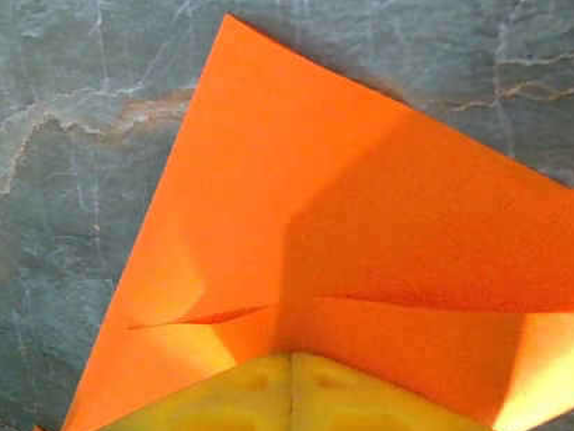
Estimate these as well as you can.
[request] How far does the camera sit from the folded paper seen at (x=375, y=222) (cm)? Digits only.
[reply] 8.0
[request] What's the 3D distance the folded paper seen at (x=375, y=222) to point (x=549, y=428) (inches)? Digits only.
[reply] 1.5
